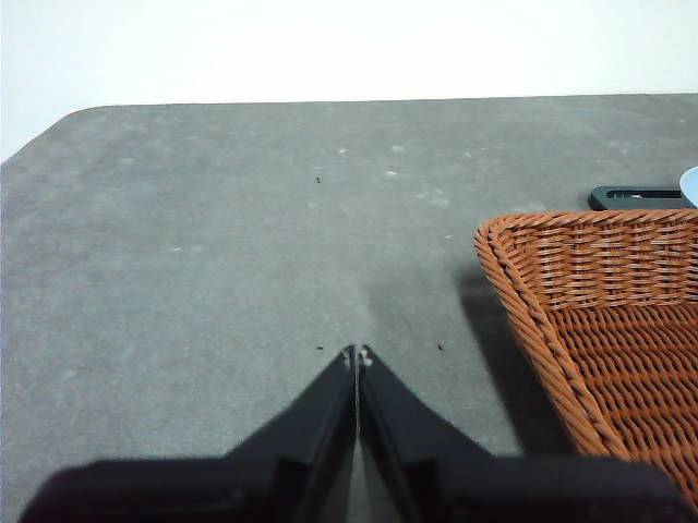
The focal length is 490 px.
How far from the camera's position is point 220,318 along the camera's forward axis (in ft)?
1.06

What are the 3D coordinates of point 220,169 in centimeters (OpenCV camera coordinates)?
(-14.4, -9.8, 52.4)

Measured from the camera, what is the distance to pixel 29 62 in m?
0.66

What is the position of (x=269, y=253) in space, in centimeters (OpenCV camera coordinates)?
(-6.9, -0.7, 39.0)

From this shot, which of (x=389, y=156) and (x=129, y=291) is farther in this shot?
(x=389, y=156)

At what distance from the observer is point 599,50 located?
735mm

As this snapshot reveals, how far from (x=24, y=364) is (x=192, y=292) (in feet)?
0.34

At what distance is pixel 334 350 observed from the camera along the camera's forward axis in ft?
0.99

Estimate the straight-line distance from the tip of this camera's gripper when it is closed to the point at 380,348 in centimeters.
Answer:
17.2

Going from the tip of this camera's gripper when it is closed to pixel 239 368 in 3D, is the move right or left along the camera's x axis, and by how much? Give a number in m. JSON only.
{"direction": "left", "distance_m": 0.068}

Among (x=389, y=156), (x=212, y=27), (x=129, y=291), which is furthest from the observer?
(x=212, y=27)

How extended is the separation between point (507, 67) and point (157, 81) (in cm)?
50.2

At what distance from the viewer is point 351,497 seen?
0.732 feet

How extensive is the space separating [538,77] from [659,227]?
1.683 feet

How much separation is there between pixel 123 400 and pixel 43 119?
603mm

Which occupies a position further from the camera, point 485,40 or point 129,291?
point 485,40

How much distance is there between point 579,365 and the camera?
0.27 meters

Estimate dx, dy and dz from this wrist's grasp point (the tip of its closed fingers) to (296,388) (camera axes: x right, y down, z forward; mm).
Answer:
(-34, 43, 143)

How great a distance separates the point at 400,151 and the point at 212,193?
220 millimetres

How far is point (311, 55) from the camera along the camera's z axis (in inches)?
27.36

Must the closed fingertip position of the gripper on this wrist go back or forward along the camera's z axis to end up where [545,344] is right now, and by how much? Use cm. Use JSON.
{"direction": "forward", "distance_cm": 8.2}

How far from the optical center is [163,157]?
550 millimetres

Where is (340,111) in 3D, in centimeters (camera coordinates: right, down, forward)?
(-2.3, -21.1, 69.1)

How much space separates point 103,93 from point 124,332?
0.52m

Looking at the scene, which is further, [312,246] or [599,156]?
[599,156]

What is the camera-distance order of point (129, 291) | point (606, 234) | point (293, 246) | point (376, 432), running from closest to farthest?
point (376, 432) < point (606, 234) < point (129, 291) < point (293, 246)

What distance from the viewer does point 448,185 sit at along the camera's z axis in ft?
1.62
